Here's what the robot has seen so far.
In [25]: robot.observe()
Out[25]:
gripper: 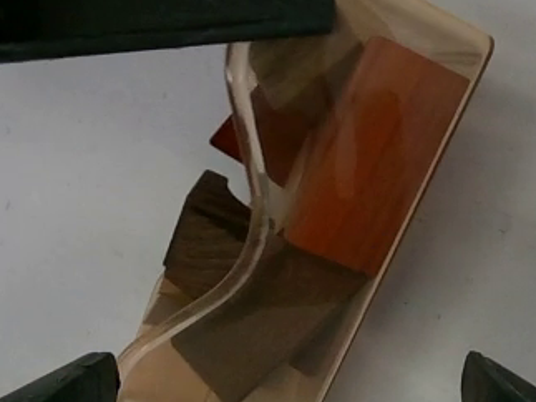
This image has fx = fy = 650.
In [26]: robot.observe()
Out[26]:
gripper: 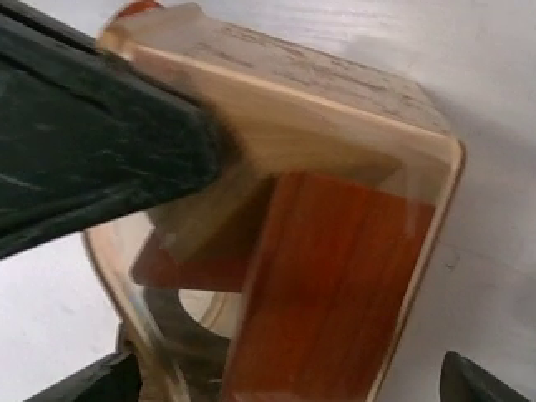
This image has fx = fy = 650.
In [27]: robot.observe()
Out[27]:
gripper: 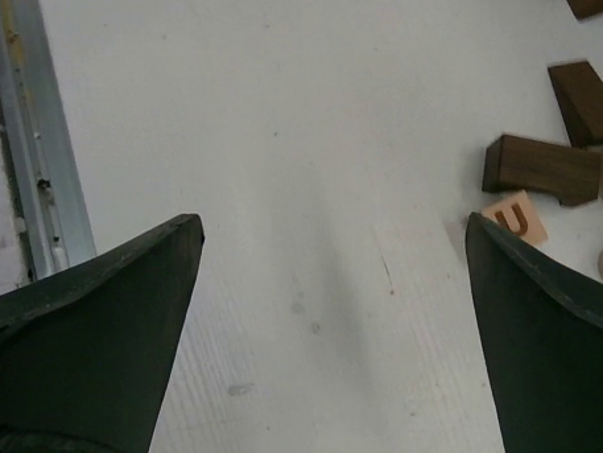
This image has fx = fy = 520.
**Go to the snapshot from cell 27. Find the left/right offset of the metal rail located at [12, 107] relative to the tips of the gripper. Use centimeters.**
Left by 20.7 cm.

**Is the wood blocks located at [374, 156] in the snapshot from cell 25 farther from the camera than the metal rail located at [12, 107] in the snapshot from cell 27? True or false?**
False.

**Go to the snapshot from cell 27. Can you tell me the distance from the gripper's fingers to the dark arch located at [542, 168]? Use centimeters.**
18.5 cm.

